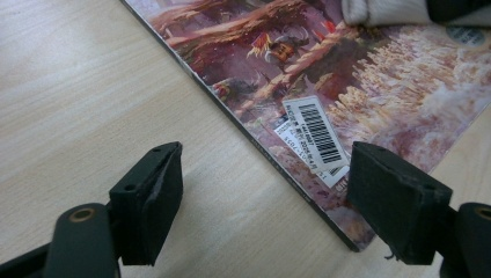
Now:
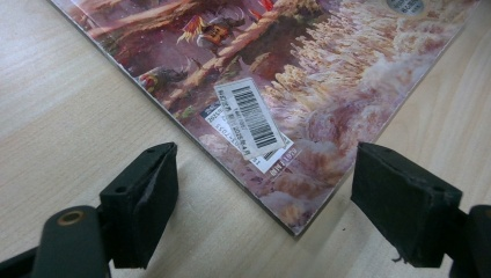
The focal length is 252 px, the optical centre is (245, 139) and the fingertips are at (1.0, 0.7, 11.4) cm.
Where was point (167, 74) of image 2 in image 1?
[238, 85]
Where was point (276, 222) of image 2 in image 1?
[338, 236]
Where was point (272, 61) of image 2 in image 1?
[335, 82]
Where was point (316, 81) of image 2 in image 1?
[377, 104]
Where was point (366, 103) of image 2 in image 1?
[428, 129]
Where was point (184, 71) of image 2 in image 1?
[254, 84]
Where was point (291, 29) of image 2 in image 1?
[352, 52]
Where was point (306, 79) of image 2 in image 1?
[367, 101]
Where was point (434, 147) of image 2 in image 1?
out of view
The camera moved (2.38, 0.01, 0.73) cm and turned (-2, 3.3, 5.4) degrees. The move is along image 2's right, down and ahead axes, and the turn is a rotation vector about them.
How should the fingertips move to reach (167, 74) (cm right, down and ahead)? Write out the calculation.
Same point in image 1: (238, 85)
Lens distortion: small
Corrected for the turn = (238, 85) rotated by (2, -3.3, -5.4) degrees = (218, 77)
Disparity in x = 218 - 167 = 51 px
Pixels from centre = 218 - 245 = -27 px
Depth = (focal length * move right - pixels from centre * move ahead) / disparity = (252 * 2.38 - (-27) * 0.73) / 51 = (599.76 - (-19.71)) / 51 = 619.47 / 51 = 12.1 cm
Right of the camera = (x - centre x) * depth / focal length = (167 - 245) * 12.1 / 252 = -3.7 cm
Down from the camera = (y - centre y) * depth / focal length = (74 - 139) * 12.1 / 252 = -3.1 cm
Offset = (right, down, depth) - fingertips = (-3.7, -3.1, 12.1) - (1.0, 0.7, 11.4) = (-4.7, -3.8, 0.7) cm
Between the fingers? no
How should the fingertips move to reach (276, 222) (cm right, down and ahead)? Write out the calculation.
Same point in image 1: (338, 236)
Lens distortion: small
Corrected for the turn = (338, 236) rotated by (2, -3.3, -5.4) degrees = (329, 216)
Disparity in x = 329 - 276 = 53 px
Pixels from centre = 329 - 245 = 84 px
Depth = (focal length * move right - pixels from centre * move ahead) / disparity = (252 * 2.38 - 84 * 0.73) / 53 = (599.76 - 61.32) / 53 = 538.44 / 53 = 10.2 cm
Right of the camera = (x - centre x) * depth / focal length = (276 - 245) * 10.2 / 252 = 1.3 cm
Down from the camera = (y - centre y) * depth / focal length = (222 - 139) * 10.2 / 252 = 3.4 cm
Offset = (right, down, depth) - fingertips = (1.3, 3.4, 10.2) - (1.0, 0.7, 11.4) = (0.3, 2.7, -1.2) cm
Between the fingers? no
